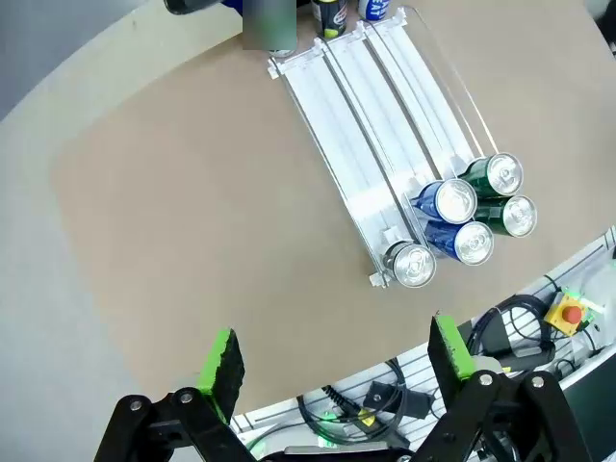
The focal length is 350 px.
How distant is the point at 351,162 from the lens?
1.684 ft

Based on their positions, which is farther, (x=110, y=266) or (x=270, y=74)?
(x=110, y=266)

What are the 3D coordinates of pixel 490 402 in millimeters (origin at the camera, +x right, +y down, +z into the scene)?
(52, 48, 82)

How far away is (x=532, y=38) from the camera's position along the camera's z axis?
19.07 inches

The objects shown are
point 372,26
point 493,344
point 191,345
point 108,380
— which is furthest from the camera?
point 108,380

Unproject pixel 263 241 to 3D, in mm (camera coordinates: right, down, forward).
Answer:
(-68, 10, 537)

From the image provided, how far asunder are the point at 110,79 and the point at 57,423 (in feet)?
5.763

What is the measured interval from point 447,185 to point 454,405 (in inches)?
13.17

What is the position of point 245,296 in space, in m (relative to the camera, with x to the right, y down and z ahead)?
(-0.098, 0.100, 0.545)

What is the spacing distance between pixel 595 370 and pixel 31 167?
7.197 feet

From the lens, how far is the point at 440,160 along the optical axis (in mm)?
504

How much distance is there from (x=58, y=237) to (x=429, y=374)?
1.478 m

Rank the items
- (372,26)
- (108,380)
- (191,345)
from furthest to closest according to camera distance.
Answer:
1. (108,380)
2. (191,345)
3. (372,26)

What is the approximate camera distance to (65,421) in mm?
1311

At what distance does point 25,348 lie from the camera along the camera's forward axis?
1299 millimetres

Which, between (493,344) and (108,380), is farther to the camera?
(108,380)

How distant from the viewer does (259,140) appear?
52.7cm

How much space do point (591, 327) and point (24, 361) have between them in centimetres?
230.7

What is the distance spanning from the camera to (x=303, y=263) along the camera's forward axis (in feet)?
1.756

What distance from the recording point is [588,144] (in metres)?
0.491

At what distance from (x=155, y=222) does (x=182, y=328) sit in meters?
0.185

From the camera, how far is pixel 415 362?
682 mm
